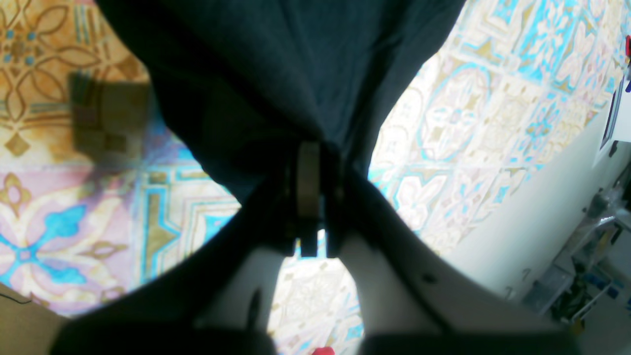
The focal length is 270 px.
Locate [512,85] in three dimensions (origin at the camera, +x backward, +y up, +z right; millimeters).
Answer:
(-253, 88, 186)

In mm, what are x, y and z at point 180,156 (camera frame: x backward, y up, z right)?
(-132, 11, -66)

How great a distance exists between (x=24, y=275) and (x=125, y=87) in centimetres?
10.0

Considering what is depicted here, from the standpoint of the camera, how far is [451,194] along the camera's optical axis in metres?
0.289

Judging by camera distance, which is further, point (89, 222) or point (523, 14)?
point (523, 14)

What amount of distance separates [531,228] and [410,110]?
1.684ft

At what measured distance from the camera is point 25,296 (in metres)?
0.126

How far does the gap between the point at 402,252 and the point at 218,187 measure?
11.6cm

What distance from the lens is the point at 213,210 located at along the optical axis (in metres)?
0.156

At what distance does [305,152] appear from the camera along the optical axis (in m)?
0.098

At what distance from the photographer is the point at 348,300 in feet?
0.926

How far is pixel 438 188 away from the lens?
0.884ft

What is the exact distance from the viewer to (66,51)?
0.097m

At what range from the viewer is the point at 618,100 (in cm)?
45.1

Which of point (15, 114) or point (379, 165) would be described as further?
point (379, 165)

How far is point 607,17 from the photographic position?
29.0 centimetres

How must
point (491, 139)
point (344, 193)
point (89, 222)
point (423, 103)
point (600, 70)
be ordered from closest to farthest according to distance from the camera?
point (344, 193) → point (89, 222) → point (423, 103) → point (491, 139) → point (600, 70)

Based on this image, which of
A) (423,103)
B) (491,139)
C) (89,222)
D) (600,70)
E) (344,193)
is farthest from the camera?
(600,70)

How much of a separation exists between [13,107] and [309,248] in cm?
12.0

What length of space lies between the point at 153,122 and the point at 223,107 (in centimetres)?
3.2

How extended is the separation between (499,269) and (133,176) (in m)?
0.652

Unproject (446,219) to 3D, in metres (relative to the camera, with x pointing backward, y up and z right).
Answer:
(-0.311, -0.047, 0.152)

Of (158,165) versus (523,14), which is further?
(523,14)
